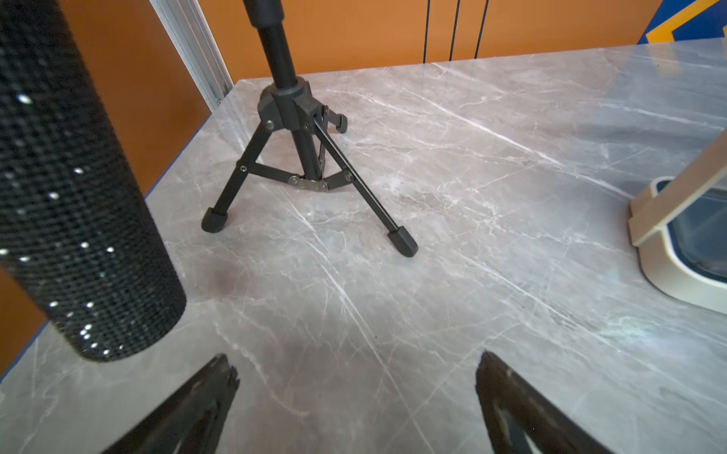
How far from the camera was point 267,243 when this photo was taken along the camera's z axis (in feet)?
0.67

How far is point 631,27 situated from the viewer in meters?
0.33

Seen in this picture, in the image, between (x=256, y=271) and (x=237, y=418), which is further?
(x=256, y=271)

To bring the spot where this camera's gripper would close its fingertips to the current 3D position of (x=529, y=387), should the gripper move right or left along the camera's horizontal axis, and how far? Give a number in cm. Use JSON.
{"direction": "right", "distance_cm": 5.1}

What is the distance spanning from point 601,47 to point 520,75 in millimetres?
148

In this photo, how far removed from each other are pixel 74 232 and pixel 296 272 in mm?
122

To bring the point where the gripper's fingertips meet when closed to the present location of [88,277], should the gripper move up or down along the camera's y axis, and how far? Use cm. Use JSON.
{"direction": "up", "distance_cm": 3.4}

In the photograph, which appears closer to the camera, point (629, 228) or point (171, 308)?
point (171, 308)

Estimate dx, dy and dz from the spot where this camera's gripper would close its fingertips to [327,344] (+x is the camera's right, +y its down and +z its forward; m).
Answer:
(-0.017, 0.018, 0.058)

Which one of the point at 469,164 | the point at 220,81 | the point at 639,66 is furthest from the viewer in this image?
the point at 220,81

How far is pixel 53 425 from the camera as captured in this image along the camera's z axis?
0.478 feet

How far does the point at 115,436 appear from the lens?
13.8cm

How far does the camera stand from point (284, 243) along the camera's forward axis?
0.665 feet

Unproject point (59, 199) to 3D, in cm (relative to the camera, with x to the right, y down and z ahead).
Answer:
(-8.1, -0.6, 6.9)

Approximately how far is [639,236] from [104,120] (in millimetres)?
274

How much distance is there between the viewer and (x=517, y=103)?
0.28 m

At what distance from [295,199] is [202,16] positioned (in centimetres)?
33.8

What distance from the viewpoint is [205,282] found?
19.0 centimetres

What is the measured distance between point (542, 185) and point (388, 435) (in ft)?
0.66

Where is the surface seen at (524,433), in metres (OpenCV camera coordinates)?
(0.053, 0.062, 0.080)

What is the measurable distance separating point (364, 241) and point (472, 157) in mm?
130

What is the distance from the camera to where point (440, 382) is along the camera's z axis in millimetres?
135

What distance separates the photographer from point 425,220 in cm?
20.0

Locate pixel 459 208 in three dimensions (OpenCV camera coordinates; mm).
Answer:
(82, -11, 202)

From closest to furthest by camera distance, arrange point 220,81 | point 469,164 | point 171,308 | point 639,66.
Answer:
point 171,308
point 469,164
point 639,66
point 220,81

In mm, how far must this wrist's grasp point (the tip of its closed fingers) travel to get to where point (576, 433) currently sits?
63
